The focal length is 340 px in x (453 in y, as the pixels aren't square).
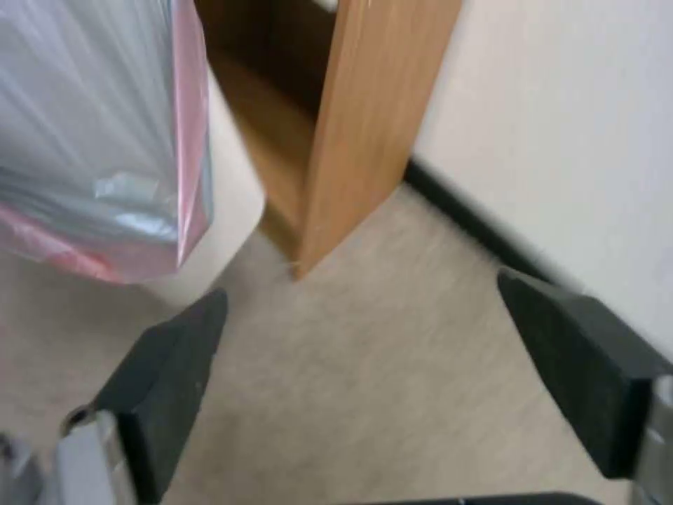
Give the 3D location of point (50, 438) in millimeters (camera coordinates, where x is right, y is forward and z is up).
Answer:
(-262, 307, -126)

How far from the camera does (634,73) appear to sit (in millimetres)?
424

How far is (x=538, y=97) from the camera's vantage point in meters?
0.494

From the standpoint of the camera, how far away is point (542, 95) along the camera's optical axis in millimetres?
491

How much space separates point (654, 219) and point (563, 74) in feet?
0.639

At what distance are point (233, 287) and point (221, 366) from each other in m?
0.095

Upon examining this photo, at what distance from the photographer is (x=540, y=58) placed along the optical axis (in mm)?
476

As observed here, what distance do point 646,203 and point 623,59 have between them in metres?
0.151

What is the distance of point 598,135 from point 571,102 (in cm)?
5.0

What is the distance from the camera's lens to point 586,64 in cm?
44.9

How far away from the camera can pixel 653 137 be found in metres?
0.435

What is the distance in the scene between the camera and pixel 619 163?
465 mm

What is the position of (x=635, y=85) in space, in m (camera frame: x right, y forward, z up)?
(0.378, 0.427, 0.160)

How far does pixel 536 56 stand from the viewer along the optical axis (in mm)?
478

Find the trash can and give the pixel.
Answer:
(230,203)
